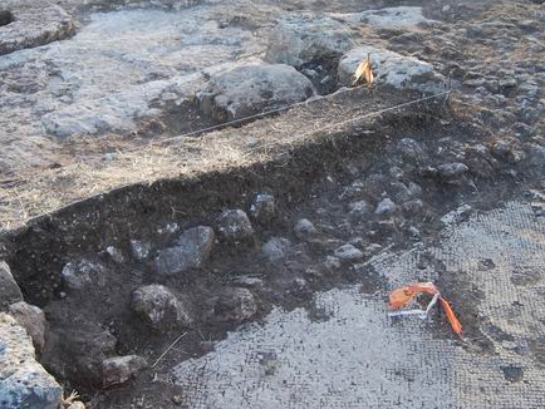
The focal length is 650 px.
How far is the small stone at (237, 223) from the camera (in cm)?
345.1
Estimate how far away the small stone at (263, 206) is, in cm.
357.0
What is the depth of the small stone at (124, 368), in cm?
274.6
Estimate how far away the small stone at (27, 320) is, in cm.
275.1
